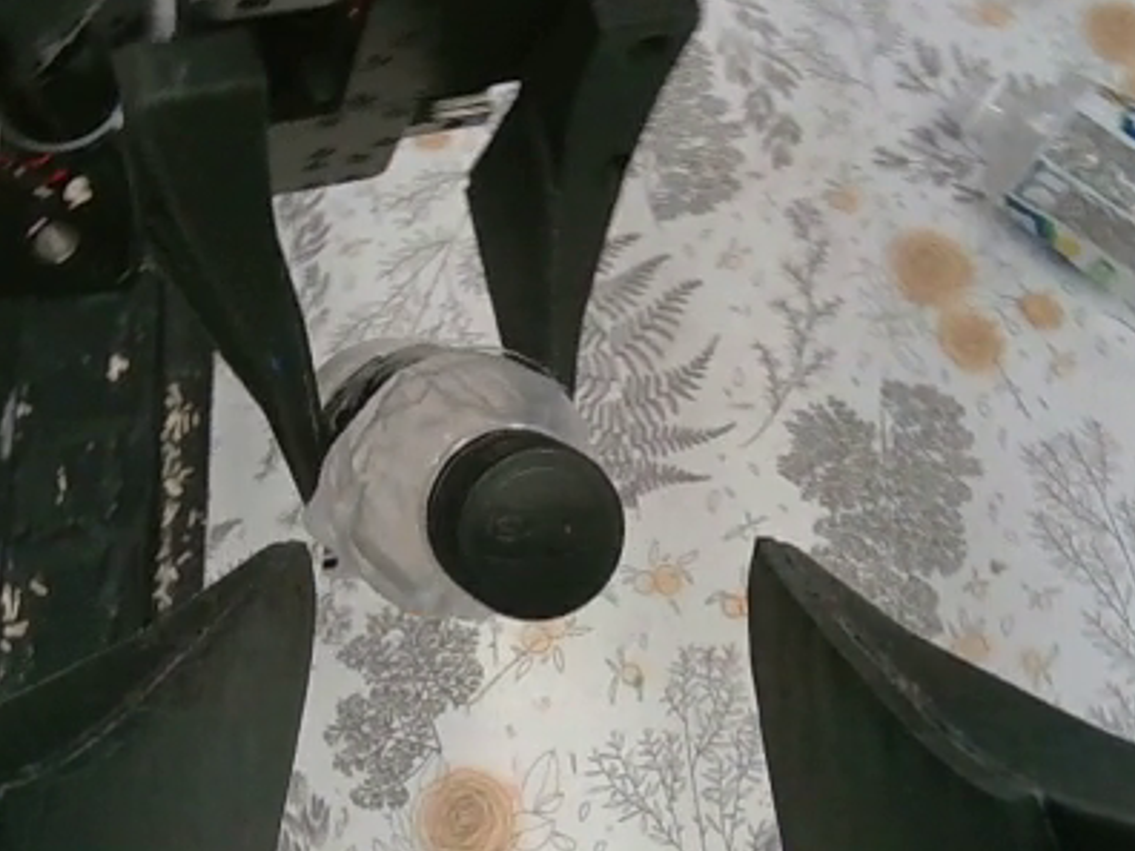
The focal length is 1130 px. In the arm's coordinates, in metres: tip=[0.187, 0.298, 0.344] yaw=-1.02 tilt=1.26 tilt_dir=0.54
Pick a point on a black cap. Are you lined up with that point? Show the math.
Black cap: at (525, 517)
Spot straight below the gripper: (527, 624)
Offset right in the image ~ 0.000 m
Offset up in the image ~ 0.015 m
Image right, in the arm's axes = (cos(yaw), sin(yaw)) = (cos(-1.02), sin(-1.02)) = (0.523, -0.852)
Image up, in the arm's axes = (-sin(yaw), cos(yaw)) = (0.852, 0.523)
Move = offset right * image right + offset up * image up = 0.000 * (0.523, -0.852) + 0.015 * (0.852, 0.523) = (0.013, 0.008) m
Target = tip + move = (0.187, 0.298) + (0.013, 0.008) = (0.200, 0.306) m
Length of the move = sqrt(0.013**2 + 0.008**2) = 0.015 m
Lined up (within 0.02 m)? 0.015 < 0.02, so yes
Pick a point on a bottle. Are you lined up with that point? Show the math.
Bottle: at (462, 497)
Spot straight below the gripper: (527, 624)
Offset right in the image ~ -0.010 m
Offset up in the image ~ 0.018 m
Image right, in the arm's axes = (cos(yaw), sin(yaw)) = (cos(-1.02), sin(-1.02)) = (0.523, -0.852)
Image up, in the arm's axes = (-sin(yaw), cos(yaw)) = (0.852, 0.523)
Move = offset right * image right + offset up * image up = -0.010 * (0.523, -0.852) + 0.018 * (0.852, 0.523) = (0.010, 0.018) m
Target = tip + move = (0.187, 0.298) + (0.010, 0.018) = (0.197, 0.316) m
Length of the move = sqrt(0.010**2 + 0.018**2) = 0.021 m
Lined up (within 0.02 m)? 0.021 >= 0.02, so no
